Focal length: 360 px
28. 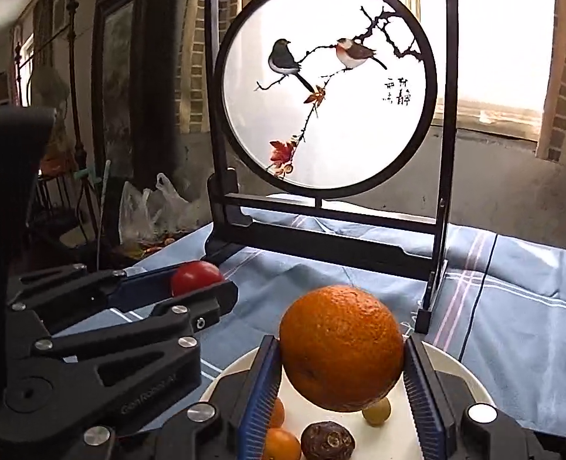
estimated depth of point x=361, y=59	0.393 m
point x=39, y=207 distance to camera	2.986 m
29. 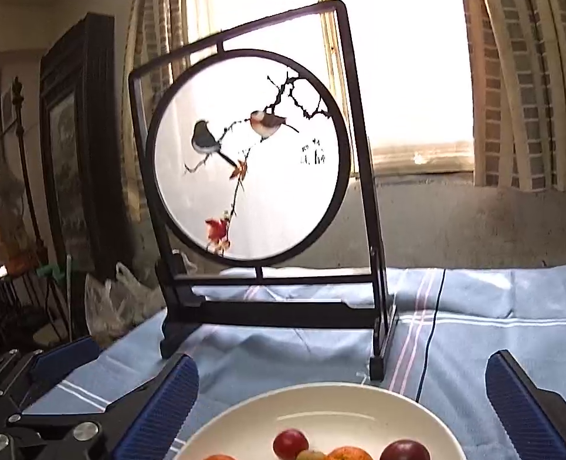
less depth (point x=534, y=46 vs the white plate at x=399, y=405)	the white plate at x=399, y=405
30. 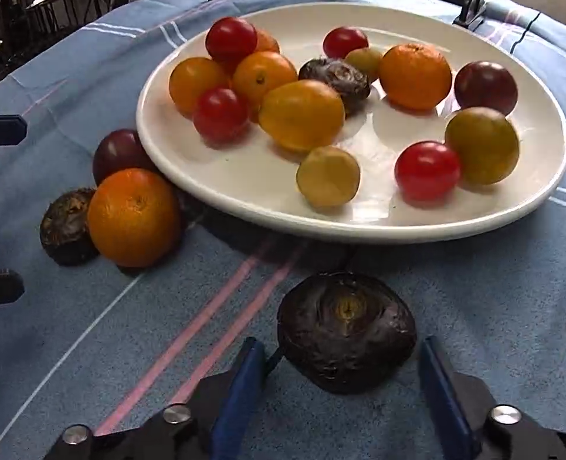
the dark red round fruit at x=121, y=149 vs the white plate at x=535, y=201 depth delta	0.044 m
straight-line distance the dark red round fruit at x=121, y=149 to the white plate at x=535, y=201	0.187 m
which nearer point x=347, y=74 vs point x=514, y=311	point x=514, y=311
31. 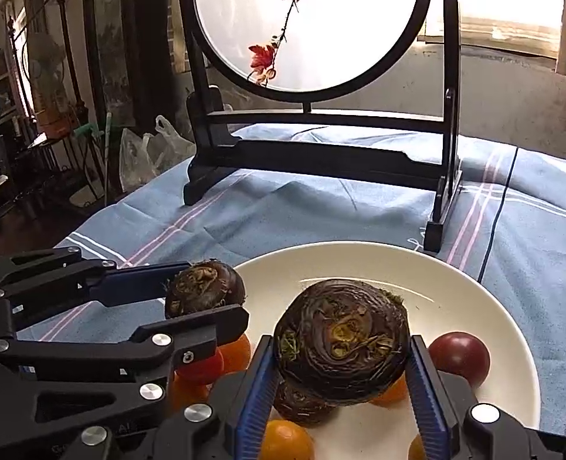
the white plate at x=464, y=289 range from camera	0.235 m
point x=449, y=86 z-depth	0.305 m
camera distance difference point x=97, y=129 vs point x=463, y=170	1.306 m
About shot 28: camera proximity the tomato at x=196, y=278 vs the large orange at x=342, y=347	the large orange
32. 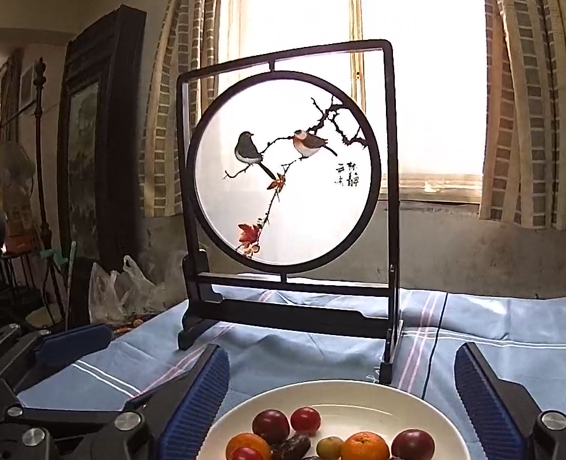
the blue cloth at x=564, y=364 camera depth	0.370 m
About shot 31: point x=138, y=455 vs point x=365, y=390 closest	point x=138, y=455
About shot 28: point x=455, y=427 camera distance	0.067 m
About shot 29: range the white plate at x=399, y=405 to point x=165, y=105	0.481 m
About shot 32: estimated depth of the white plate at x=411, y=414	0.328 m
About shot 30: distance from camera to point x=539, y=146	0.160 m
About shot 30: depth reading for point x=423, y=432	0.101 m
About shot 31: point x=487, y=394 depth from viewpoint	0.179 m
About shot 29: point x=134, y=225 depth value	1.653 m
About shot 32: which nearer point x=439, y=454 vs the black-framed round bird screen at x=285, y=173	point x=439, y=454
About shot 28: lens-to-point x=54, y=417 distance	0.073 m
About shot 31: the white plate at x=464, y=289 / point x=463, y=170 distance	0.270 m
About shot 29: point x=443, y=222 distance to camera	1.039 m
